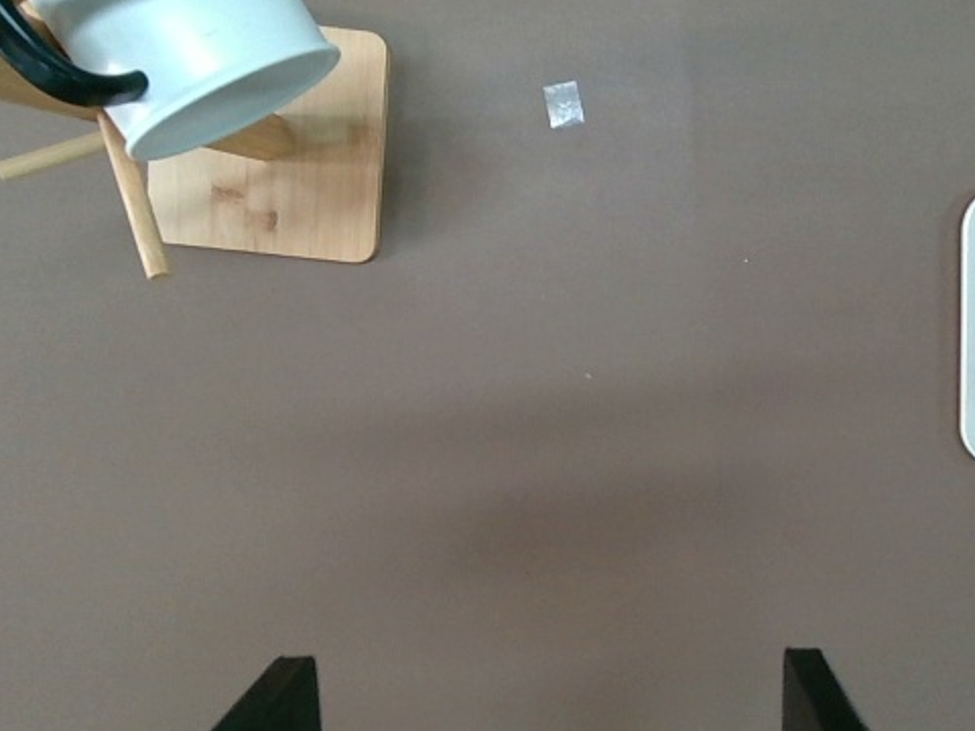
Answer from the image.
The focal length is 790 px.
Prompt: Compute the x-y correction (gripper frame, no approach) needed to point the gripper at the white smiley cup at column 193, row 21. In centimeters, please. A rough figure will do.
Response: 14 to the left / 18 up

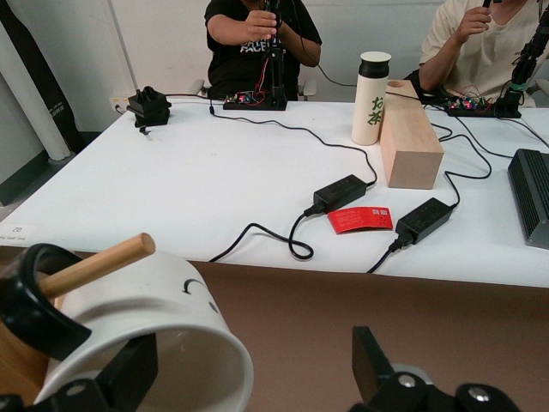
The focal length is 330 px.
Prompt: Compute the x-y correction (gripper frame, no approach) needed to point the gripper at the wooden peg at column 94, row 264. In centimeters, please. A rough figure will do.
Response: 6 to the left / 4 up

